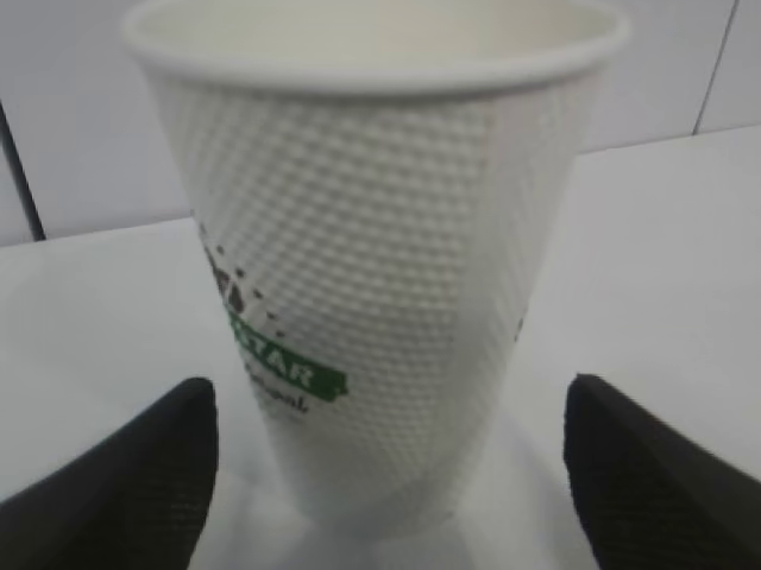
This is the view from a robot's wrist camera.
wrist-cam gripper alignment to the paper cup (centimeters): left by 0 / up by 6
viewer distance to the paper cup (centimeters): 8
